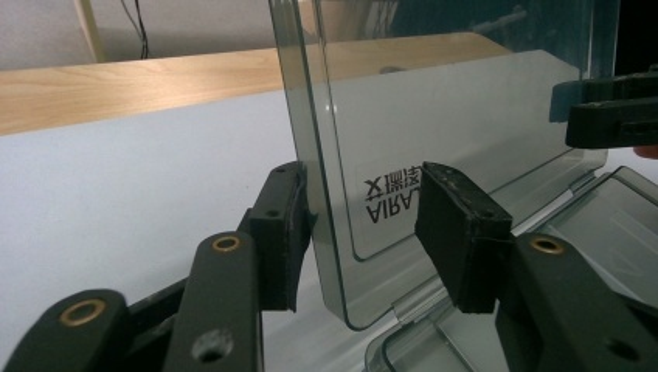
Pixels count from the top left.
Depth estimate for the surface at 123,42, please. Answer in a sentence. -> From the lens, the surface at 123,42 is about 55.4 inches away.
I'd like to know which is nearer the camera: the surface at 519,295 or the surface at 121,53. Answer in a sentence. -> Out of the surface at 519,295 and the surface at 121,53, closest to the camera is the surface at 519,295.
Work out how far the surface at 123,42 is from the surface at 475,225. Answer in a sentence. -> The vector from the surface at 123,42 to the surface at 475,225 has a length of 67.8 inches.
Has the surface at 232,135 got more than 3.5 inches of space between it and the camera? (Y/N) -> Y
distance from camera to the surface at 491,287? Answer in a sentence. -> The photo places the surface at 491,287 at a depth of 2.9 inches.
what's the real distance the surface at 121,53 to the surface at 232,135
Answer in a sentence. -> distance from the surface at 121,53 to the surface at 232,135 is roughly 58.3 inches
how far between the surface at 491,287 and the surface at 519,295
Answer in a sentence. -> A straight line from the surface at 491,287 to the surface at 519,295 would be 0.4 inches long.
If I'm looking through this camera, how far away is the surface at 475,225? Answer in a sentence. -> The depth of the surface at 475,225 is 2.8 inches.
